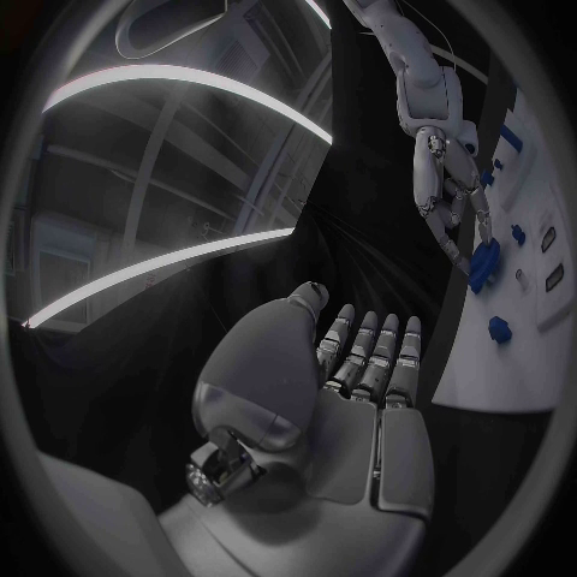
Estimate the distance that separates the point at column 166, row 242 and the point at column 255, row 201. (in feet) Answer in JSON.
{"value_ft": 5.1}
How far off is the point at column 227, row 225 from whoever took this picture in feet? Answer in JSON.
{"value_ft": 8.5}
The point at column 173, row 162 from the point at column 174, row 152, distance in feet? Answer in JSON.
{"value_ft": 0.4}
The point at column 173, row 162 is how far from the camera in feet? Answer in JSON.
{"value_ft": 4.7}
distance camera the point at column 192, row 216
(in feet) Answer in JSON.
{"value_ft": 7.1}
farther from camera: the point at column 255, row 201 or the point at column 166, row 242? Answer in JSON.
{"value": "point at column 255, row 201"}
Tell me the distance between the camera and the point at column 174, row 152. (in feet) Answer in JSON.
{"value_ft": 4.5}
